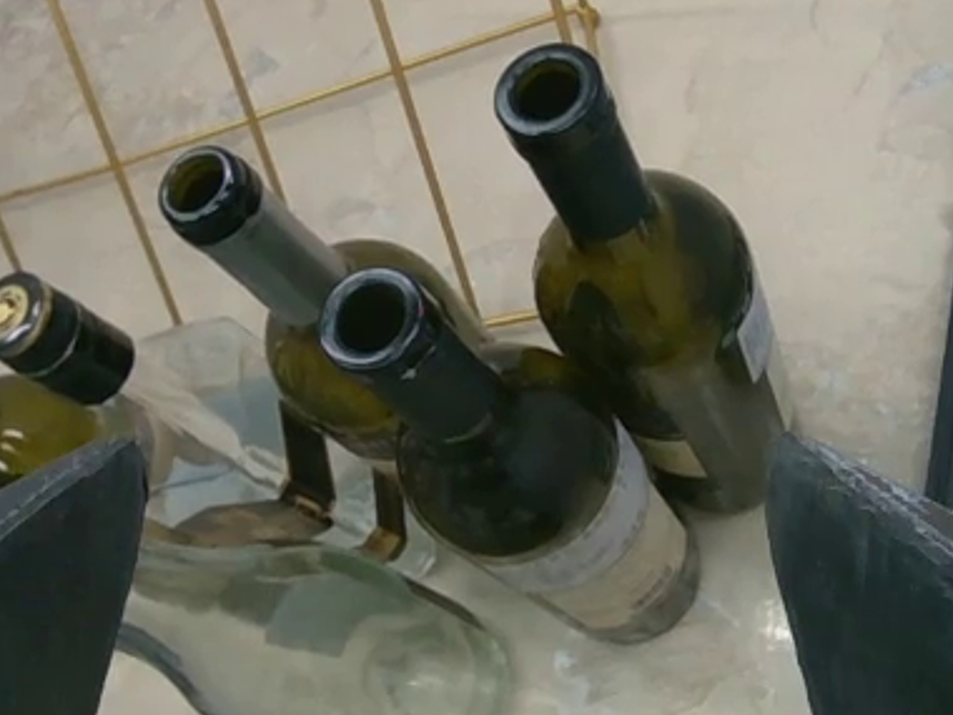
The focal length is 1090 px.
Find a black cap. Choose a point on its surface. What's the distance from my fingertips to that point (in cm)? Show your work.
Where the fingertips would meet: pixel (442, 517), depth ≈ 14.8 cm
Black cap: pixel (56, 344), depth ≈ 33.7 cm
Ahead = object depth - fingertip depth = 33.7 - 14.8 = 18.9 cm
Right of the fingertips ≈ -12.2 cm
Down from the fingertips ≈ -2.0 cm
Distance = sqrt(ahead^2 + right^2 + down^2) = sqrt(18.9^2 + (-12.2)^2 + (-2.0)^2) = 22.6 cm
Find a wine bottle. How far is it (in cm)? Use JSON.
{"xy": [226, 214], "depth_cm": 30.8}
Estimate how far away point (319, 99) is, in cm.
70.9
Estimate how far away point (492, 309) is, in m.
0.600
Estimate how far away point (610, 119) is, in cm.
28.0
